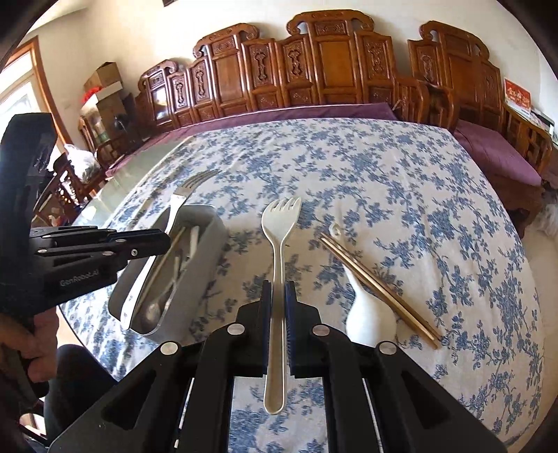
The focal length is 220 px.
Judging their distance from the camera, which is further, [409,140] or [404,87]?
[404,87]

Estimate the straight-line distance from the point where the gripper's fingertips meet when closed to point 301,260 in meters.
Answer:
0.152

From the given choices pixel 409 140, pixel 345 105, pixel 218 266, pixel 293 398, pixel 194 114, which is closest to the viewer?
pixel 293 398

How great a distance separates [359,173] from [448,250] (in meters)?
0.218

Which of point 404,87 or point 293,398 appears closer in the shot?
point 293,398

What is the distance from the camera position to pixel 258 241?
1.038 ft

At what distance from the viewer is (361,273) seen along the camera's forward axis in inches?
9.46

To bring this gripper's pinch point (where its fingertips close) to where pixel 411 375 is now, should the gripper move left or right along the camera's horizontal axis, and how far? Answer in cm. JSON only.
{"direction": "right", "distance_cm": 4.3}

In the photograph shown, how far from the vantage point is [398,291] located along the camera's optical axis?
0.719ft

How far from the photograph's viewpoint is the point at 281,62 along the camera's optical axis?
0.994 m

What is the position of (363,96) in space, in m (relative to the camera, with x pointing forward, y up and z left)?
(0.979, 0.803, -0.495)

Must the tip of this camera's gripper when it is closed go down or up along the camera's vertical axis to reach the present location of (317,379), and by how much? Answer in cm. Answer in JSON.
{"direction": "down", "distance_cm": 10.8}

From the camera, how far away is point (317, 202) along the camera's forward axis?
1.141 feet

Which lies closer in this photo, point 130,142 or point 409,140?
point 409,140

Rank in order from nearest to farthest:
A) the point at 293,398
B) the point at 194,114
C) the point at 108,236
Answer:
1. the point at 108,236
2. the point at 293,398
3. the point at 194,114

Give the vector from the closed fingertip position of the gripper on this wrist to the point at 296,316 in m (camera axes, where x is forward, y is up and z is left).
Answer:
(-0.039, 0.001, -0.007)

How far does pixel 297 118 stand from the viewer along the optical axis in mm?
968

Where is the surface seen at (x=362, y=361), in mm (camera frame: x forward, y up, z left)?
(65, -47, -31)

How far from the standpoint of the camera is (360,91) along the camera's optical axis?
0.968 meters

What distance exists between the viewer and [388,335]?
0.177 m

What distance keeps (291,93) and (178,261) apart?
122.9cm

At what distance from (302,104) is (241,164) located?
0.931m

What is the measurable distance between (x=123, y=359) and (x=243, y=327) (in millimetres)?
290

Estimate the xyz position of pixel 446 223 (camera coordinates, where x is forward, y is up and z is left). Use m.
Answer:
(0.263, 0.019, -0.267)

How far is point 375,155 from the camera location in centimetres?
41.6

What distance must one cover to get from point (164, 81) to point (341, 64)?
1.361 meters

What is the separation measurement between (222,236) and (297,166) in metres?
0.228
